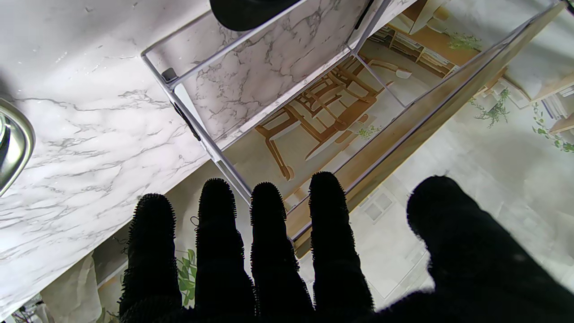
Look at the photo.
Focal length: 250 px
**Question:** Where along the depth axis is the spot at pixel (17, 247), counting from the camera?
**Answer:** 26.6 centimetres.

**Question:** How much distance lies between the spot at pixel (275, 151) and the spot at pixel (332, 157), point to point?
**Answer:** 18.3 centimetres.

**Question:** What's the range from the camera to the spot at pixel (233, 105)?
**Answer:** 36.2 centimetres.

**Question:** Estimate depth: the spot at pixel (554, 52).
**Answer:** 90.5 centimetres.

